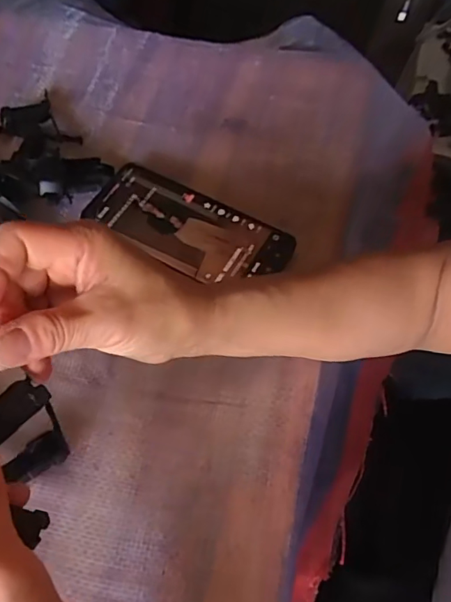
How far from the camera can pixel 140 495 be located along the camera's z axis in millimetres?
293

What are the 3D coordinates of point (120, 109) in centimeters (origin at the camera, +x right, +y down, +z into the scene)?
(-10.6, -18.4, 49.2)

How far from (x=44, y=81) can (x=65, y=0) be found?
0.153 meters

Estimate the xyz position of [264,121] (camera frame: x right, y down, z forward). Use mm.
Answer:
(33, -164, 487)

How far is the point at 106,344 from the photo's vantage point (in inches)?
8.90

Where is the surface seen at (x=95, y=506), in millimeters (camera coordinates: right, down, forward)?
(-83, 132, 287)

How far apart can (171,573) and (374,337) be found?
200mm

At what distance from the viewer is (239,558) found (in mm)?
278

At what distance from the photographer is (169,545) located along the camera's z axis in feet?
0.907

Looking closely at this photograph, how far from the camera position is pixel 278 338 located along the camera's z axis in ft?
0.998

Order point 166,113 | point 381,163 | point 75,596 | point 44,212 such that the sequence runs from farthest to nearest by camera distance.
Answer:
point 381,163 > point 166,113 > point 44,212 > point 75,596

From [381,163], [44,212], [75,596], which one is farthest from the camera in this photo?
[381,163]

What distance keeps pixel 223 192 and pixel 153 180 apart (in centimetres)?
6.1

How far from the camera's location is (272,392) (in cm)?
33.4

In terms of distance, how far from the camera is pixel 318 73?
53.7 centimetres

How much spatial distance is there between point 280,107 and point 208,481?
368 millimetres

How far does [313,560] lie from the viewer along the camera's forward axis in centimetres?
39.6

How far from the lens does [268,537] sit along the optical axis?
0.942 feet

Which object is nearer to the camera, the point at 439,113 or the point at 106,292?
the point at 106,292

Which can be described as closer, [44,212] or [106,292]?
[106,292]

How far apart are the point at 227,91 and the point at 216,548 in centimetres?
42.0

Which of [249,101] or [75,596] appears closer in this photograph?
[75,596]

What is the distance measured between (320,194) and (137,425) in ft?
0.844
